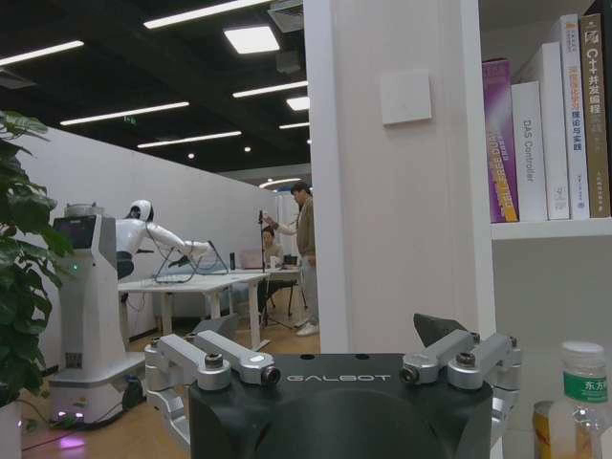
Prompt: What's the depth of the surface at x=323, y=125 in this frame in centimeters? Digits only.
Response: 71.4

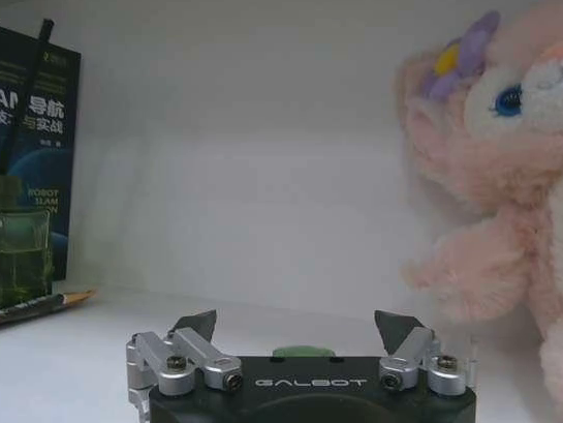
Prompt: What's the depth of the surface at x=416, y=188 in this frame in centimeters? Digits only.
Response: 33.8

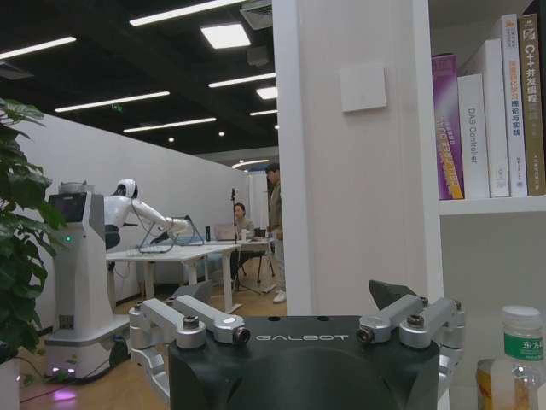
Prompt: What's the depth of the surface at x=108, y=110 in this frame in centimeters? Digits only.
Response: 713.8

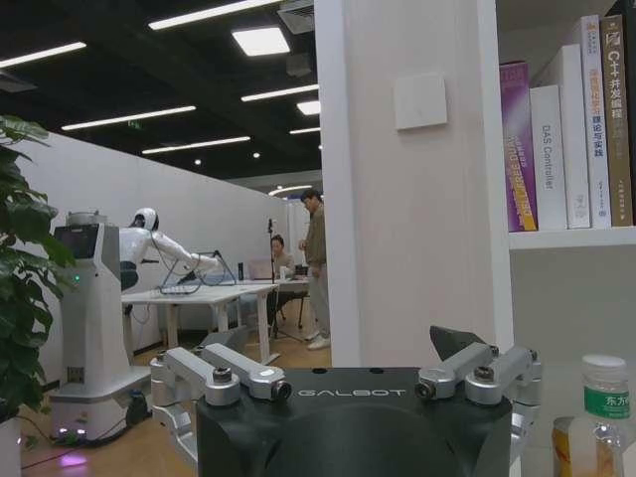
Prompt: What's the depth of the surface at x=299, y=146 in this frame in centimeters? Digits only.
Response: 695.4

